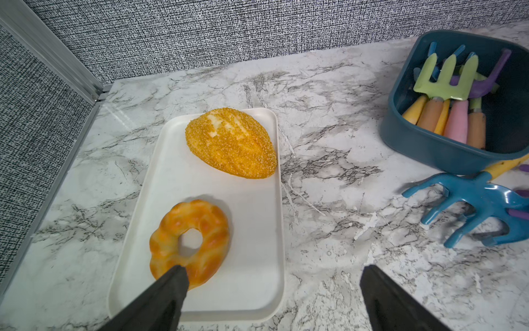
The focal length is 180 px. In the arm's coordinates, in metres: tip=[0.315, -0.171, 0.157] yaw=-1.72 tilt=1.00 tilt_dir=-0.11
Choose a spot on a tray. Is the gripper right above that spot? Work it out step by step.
Tray: at (243, 258)
Spot straight below the gripper: (277, 280)
Offset right in the picture ≈ -0.044 m
Offset up in the picture ≈ 0.023 m
Picture right, in the arm's axes = (cos(yaw), sin(yaw)) = (cos(-1.72), sin(-1.72)) = (-0.149, -0.989)
Picture up, in the arm's axes = (-sin(yaw), cos(yaw)) = (0.989, -0.149)
Move = offset right * picture right + offset up * picture up = -0.044 * (-0.149, -0.989) + 0.023 * (0.989, -0.149) = (0.029, 0.040) m
Target = tip + move = (0.315, -0.171) + (0.029, 0.040) = (0.344, -0.131) m
Distance to move = sqrt(0.029^2 + 0.040^2) = 0.049 m
Lined up (within 0.02 m)? 0.049 >= 0.02, so no
